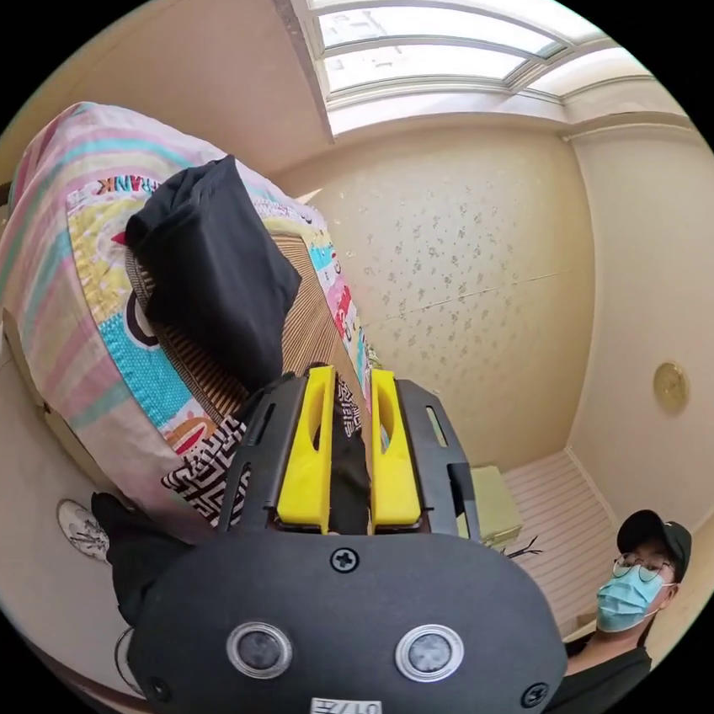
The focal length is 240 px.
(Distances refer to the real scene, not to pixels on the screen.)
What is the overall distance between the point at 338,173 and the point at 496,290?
1517 mm

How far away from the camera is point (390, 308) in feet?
6.083

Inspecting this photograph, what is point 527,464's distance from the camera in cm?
263.6

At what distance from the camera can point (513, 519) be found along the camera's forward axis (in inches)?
75.78

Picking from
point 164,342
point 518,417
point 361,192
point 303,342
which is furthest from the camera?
point 518,417

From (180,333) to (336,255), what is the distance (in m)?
1.640

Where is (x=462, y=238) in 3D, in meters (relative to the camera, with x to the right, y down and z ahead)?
(0.802, -0.914, 1.601)

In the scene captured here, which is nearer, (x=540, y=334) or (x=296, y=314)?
(x=296, y=314)

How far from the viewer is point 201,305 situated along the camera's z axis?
0.221 metres

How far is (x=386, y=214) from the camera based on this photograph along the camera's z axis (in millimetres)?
1566

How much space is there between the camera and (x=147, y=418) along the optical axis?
17.3 cm

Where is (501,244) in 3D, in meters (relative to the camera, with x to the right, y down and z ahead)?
(1.143, -0.914, 1.584)

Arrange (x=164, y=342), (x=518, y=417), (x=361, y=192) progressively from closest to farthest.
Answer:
(x=164, y=342) → (x=361, y=192) → (x=518, y=417)

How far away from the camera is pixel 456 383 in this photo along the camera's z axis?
2.115 metres

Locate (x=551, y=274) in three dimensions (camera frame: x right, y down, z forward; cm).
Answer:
(171.0, -76.1, 162.8)

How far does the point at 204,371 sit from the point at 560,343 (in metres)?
2.768

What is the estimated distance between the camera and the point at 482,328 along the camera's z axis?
1.883 metres

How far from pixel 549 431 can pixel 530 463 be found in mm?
613

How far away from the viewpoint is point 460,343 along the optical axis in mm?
1949

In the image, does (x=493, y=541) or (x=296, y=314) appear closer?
(x=296, y=314)

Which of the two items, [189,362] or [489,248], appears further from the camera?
[489,248]

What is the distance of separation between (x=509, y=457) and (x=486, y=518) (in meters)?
0.913

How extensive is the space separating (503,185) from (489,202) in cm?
21.0
